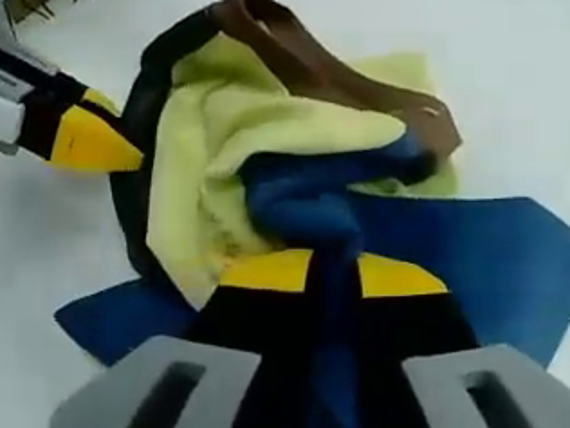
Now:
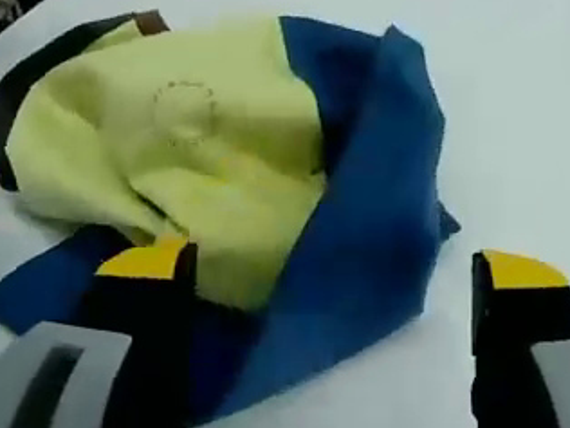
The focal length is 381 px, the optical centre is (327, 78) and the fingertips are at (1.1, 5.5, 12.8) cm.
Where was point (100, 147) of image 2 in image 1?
[218, 140]
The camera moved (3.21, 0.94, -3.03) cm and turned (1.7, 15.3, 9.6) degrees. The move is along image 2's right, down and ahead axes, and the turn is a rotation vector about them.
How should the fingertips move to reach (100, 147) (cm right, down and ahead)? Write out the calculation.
Match in image 1: (218, 140)
Lens distortion: too large to triangulate
Depth ≈ 16.4 cm
Right of the camera ≈ -11.4 cm
Down from the camera ≈ 3.4 cm
From the fingertips = (right, down, depth) - fingertips = (-11.4, 3.4, 16.4) - (1.1, 5.5, 12.8) = (-12.5, -2.1, 3.6) cm
Would the fingertips close on that exact spot? no
